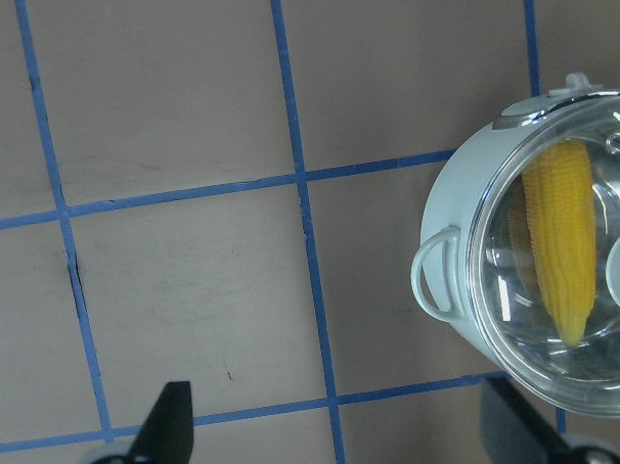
Input: How far ahead of the fingertips is the corn at x=557, y=180, measured along the gripper's pointing direction?
Output: about 226 millimeters
Input: I need to center on the corn at x=557, y=180. Shift left or right?
Output: right
Input: up or down in the picture so the gripper points at the corn at x=557, y=180
Output: up
